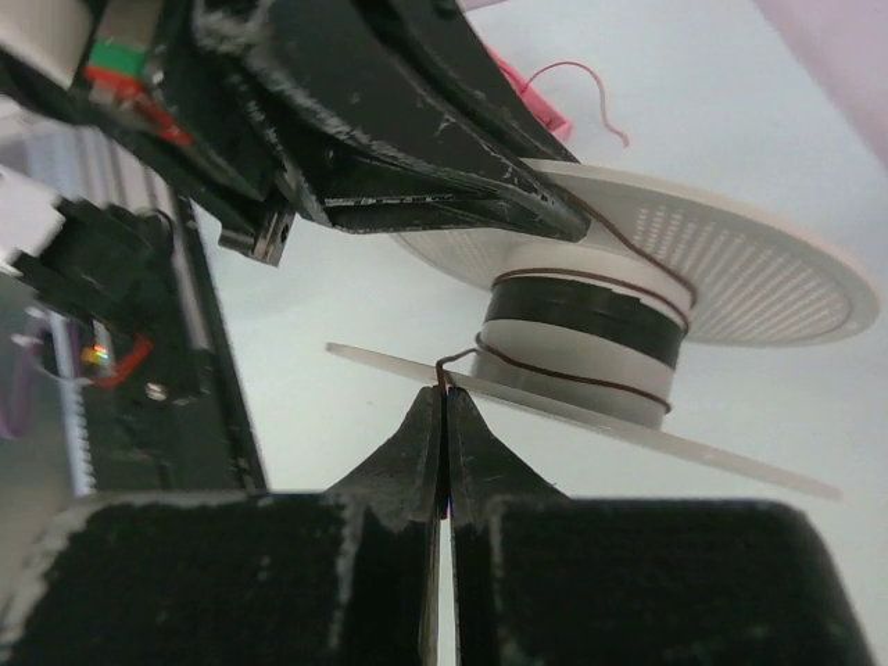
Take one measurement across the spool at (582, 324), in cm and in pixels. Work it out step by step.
Real size ~ 7.3 cm
Edges: (491, 298), (679, 353)
Size in the image = sqrt((679 - 491)**2 + (353 - 298)**2) = 196 px
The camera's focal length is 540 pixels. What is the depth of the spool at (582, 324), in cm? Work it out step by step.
Depth = focal length * real size / size in the image = 540 * 7.3 / 196 = 20.1 cm
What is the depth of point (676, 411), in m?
0.49
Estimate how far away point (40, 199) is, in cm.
36.6
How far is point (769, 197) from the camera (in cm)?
57.1
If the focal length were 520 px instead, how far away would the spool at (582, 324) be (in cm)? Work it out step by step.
Depth = focal length * real size / size in the image = 520 * 7.3 / 196 = 19.4 cm
